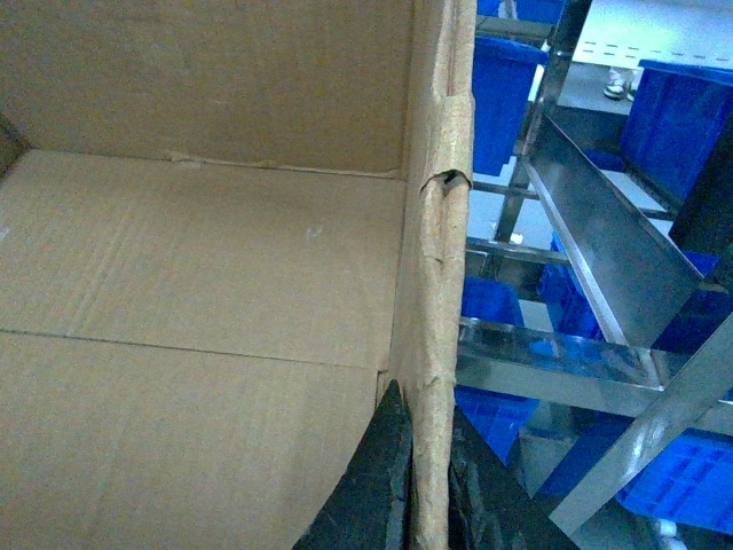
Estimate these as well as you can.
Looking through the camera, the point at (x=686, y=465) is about 62 centimetres away.
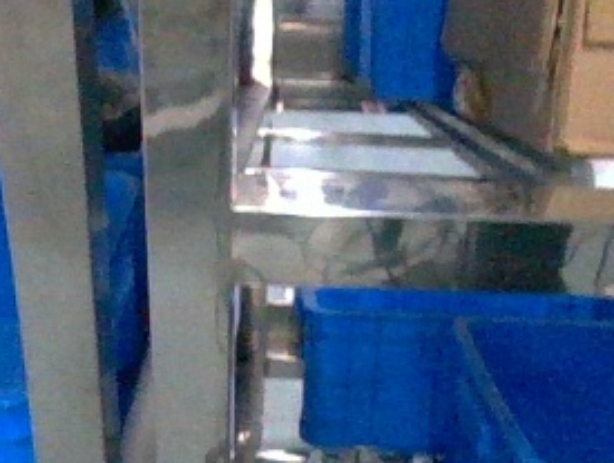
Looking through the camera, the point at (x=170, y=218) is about 39 centimetres away.
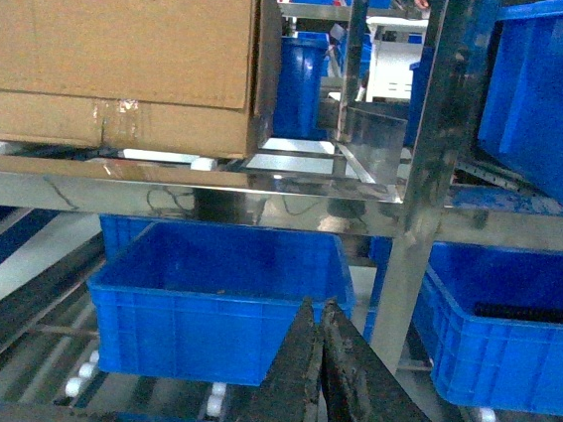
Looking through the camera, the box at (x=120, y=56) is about 40 centimetres away.
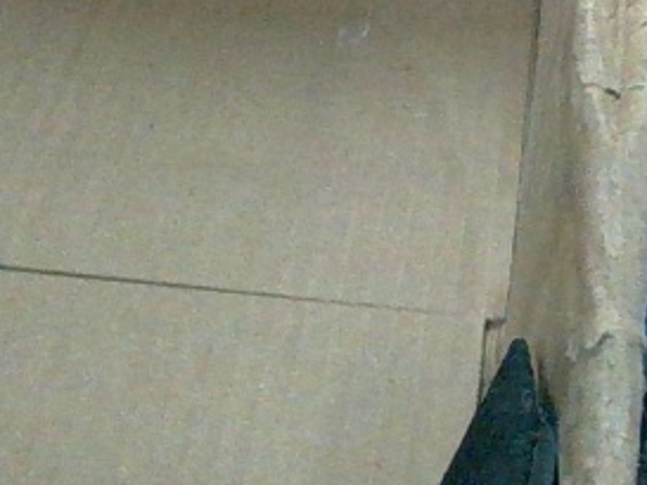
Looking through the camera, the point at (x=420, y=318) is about 26 centimetres away.
